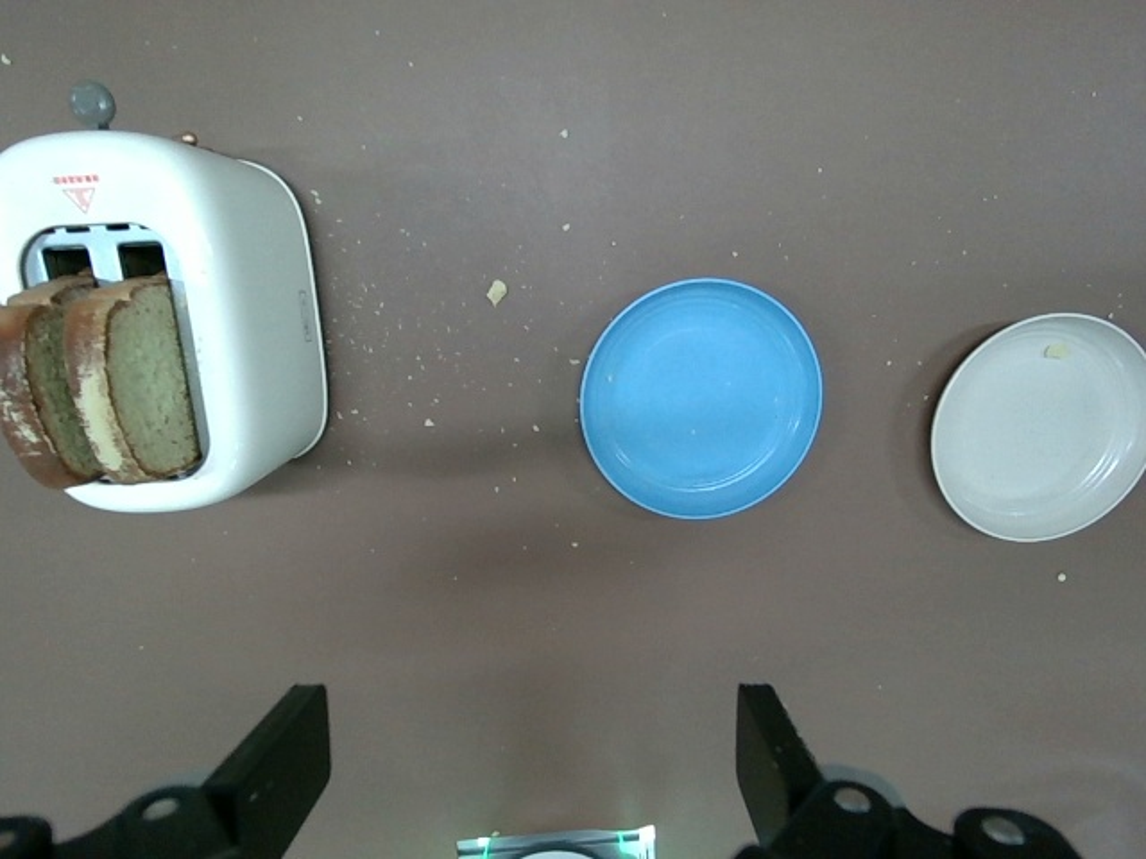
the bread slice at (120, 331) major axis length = 10.3 cm
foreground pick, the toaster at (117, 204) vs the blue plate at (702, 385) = the toaster
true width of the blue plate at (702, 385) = 19.9 cm
